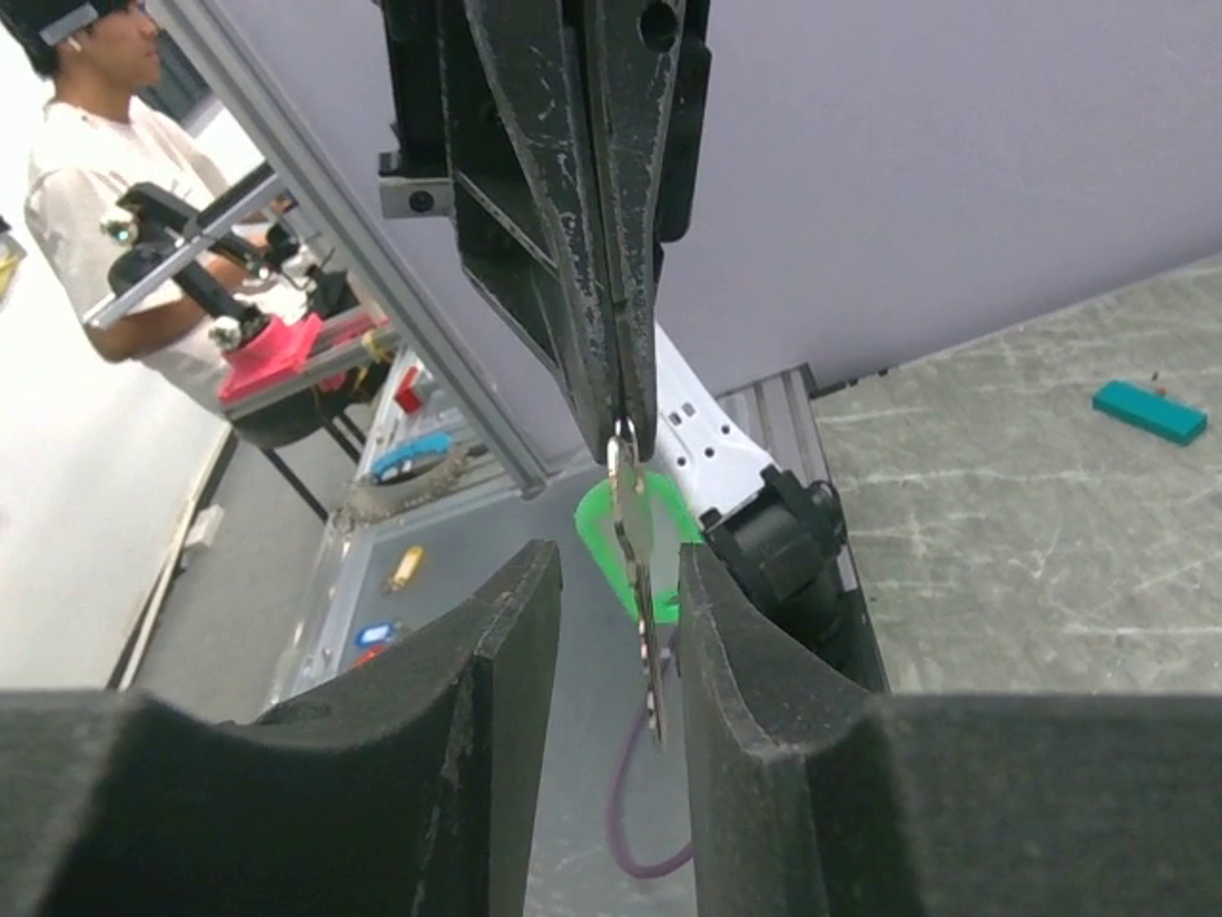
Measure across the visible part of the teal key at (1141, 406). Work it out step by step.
Real size: about 7.8 cm
Endpoints: (1098, 389), (1202, 431)
Size in pixels = sqrt((1202 - 1098)^2 + (431 - 389)^2) = 112 px
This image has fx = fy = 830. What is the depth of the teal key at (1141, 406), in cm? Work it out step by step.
Depth = focal length * real size / size in pixels = 830 * 7.8 / 112 = 57.8 cm
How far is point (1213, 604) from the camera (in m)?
0.508
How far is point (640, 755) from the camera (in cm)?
59.9
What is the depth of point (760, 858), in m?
0.054
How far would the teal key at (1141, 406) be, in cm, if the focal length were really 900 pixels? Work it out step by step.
Depth = focal length * real size / size in pixels = 900 * 7.8 / 112 = 62.7 cm
